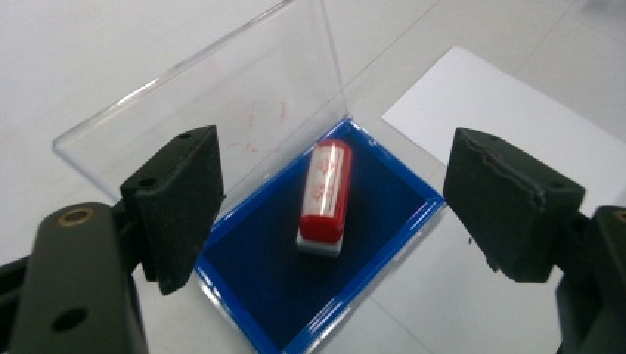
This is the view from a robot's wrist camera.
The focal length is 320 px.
Q: Checking: how far is the red stamp at column 325, row 193 from my camera right now? [inches] Use a full sentence.
A: The camera depth at the red stamp at column 325, row 193 is 5.4 inches.
Q: Could you estimate how far the point at column 427, row 143 is from the camera? [inches] Use a full sentence.
A: The camera is separated from the point at column 427, row 143 by 8.9 inches.
Q: Report the depth value at the point at column 294, row 115. [inches] Use a full sentence.
A: The point at column 294, row 115 lies at roughly 9.3 inches from the camera.
Q: Along the viewing direction, how far away is the point at column 551, row 192? [inches] Use a full sentence.
A: The point at column 551, row 192 is at a depth of 2.8 inches.
Q: Estimate how far from the lens the point at column 107, row 157 is. [inches] Use a full sentence.
A: From the lens, the point at column 107, row 157 is about 5.4 inches away.
Q: Give the depth of the point at column 67, row 291 relative to the camera. [inches] Use a full sentence.
A: The camera depth at the point at column 67, row 291 is 2.1 inches.
